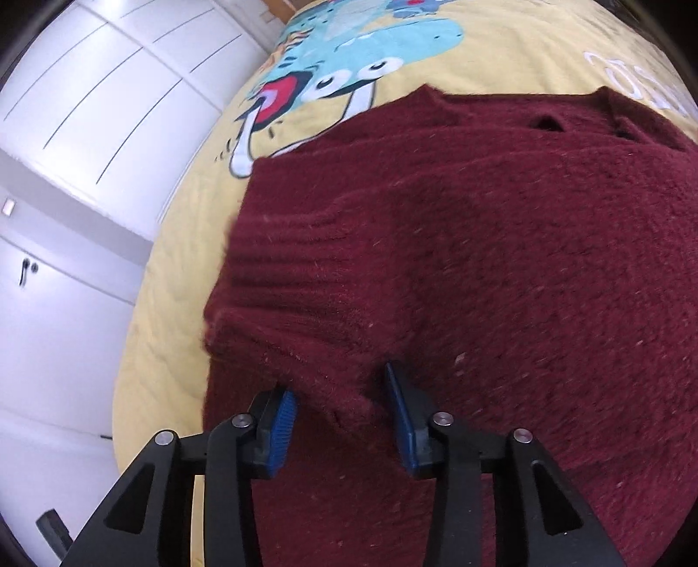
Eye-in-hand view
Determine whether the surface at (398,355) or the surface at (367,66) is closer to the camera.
The surface at (398,355) is nearer.
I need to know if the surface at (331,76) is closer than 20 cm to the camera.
No.
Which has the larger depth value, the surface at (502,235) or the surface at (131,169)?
The more distant is the surface at (131,169).
